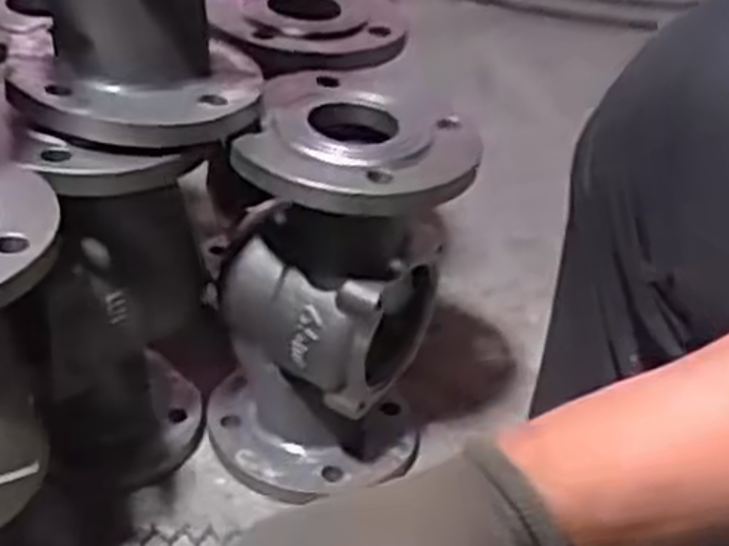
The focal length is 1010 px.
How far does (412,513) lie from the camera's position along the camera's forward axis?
33.2 centimetres

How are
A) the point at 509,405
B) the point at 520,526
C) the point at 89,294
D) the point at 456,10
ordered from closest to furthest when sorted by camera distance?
the point at 520,526, the point at 89,294, the point at 509,405, the point at 456,10

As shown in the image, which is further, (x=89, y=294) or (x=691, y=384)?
(x=89, y=294)

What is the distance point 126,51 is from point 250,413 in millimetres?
344

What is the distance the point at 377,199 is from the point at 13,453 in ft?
0.900

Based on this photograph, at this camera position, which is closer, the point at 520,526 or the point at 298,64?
the point at 520,526

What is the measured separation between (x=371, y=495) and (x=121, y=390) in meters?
0.478

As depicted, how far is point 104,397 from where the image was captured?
0.772m

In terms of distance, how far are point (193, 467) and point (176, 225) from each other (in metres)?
0.208

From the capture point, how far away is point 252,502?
804 millimetres

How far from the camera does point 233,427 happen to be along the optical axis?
0.864 metres

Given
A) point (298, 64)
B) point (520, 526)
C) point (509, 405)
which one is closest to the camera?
point (520, 526)

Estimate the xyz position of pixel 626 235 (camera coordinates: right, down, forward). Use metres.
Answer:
(0.103, -0.014, 0.418)

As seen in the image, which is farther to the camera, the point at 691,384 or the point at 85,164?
the point at 85,164

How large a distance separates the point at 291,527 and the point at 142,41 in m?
0.418

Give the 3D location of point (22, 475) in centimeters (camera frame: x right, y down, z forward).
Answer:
(-20.7, 12.2, 58.8)

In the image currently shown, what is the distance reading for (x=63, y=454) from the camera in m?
0.786

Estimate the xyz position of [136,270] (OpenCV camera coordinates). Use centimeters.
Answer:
(-16.9, -0.2, 74.3)

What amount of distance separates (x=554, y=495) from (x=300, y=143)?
1.351 feet

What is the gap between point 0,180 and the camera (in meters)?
0.596

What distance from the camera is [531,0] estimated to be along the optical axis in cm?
196.4

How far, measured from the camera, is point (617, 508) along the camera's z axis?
32.4 cm

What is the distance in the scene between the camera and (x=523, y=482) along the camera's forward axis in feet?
1.062
